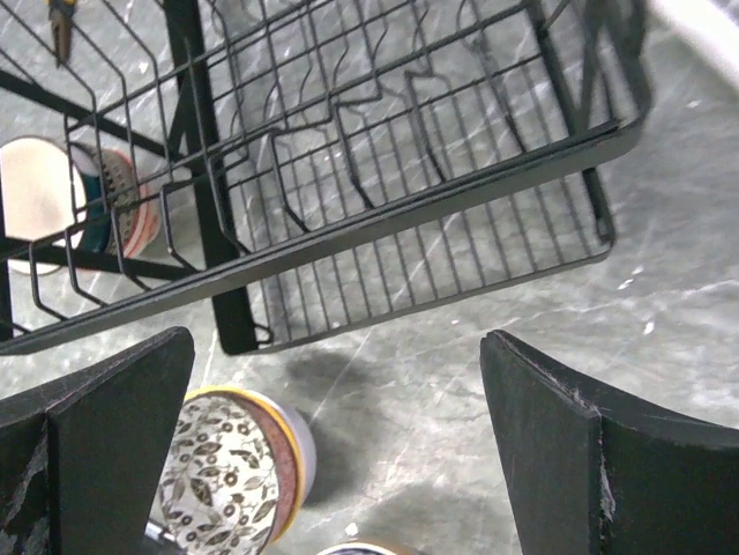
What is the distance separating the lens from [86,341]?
1.700 ft

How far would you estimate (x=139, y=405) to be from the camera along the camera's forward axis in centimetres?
11.3

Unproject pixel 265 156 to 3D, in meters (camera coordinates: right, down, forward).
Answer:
(-0.097, -0.112, 0.462)

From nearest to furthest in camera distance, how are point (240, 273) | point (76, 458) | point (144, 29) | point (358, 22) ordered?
point (76, 458), point (240, 273), point (358, 22), point (144, 29)

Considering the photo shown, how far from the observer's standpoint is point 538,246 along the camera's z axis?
36.7 cm

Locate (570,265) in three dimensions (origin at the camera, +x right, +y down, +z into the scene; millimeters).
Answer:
(142, -9, 356)

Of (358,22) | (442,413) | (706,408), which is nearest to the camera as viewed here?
(706,408)

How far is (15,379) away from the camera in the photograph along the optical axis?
552 millimetres

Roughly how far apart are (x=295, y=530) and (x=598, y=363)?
272 millimetres

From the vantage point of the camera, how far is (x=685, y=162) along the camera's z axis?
33.9 cm

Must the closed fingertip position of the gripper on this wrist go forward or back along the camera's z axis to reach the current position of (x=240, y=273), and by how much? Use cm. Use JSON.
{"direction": "forward", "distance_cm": 2.7}

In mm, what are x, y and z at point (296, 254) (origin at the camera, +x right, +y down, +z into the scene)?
(-25, -8, 169)

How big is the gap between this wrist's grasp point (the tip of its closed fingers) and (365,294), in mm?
262

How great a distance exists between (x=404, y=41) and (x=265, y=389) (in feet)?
1.05

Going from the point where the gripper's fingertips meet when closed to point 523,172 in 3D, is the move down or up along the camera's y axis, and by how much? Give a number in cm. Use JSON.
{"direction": "up", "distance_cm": 4.8}

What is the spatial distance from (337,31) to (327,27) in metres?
0.01

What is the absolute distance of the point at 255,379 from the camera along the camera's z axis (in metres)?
0.44

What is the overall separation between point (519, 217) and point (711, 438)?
32.1 cm

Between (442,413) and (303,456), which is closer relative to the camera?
(303,456)

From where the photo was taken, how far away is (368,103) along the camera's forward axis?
1.407 ft

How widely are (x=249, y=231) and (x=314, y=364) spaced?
13.7cm

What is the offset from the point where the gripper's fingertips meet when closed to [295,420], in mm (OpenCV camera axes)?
(-47, 90, 228)

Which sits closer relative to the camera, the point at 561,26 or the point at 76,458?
the point at 76,458

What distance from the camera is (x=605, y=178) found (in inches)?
14.00

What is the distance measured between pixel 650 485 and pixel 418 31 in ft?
1.37

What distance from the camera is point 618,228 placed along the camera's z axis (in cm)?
34.9
